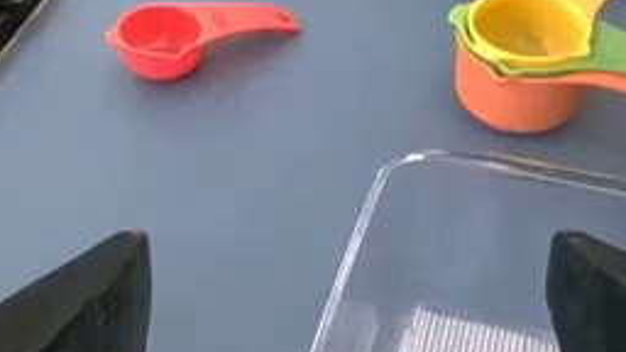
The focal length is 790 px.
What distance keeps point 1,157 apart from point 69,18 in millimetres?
145

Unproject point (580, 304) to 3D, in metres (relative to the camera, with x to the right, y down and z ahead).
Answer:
(0.033, 0.016, 0.100)

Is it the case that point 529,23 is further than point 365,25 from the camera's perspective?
No

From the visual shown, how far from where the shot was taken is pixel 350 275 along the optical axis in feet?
1.02

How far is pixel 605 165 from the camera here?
18.65 inches

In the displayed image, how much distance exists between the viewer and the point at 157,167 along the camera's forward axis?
1.587ft

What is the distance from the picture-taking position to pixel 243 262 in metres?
0.43

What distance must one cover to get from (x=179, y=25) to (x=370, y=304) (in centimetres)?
25.5

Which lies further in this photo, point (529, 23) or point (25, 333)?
point (529, 23)

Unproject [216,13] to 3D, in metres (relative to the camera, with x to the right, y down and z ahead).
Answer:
(-0.068, -0.114, 0.549)

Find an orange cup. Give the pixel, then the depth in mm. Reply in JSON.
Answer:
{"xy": [531, 96], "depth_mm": 461}

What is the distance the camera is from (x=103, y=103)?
523 mm

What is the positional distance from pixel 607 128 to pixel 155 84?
0.962 feet

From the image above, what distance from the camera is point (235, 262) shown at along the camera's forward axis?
43.4cm

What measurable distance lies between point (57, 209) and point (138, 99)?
0.330 feet

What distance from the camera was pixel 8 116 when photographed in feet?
1.70

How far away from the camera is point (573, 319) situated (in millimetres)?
101

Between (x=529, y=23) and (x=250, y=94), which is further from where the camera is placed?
(x=250, y=94)
